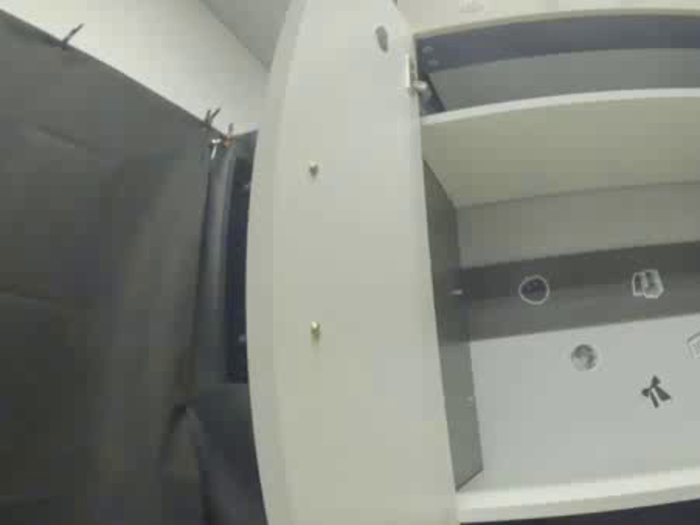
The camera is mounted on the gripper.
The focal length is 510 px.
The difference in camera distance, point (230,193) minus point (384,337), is 88.5 centimetres.
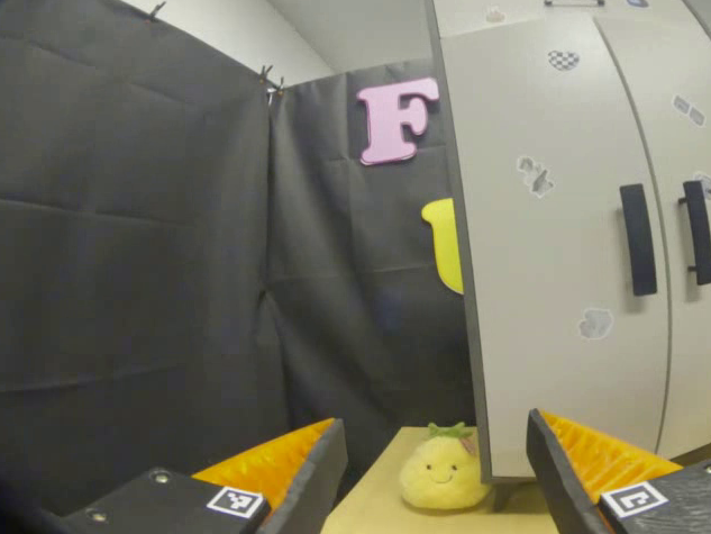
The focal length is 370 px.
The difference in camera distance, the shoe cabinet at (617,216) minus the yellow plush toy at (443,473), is -24.3 centimetres.
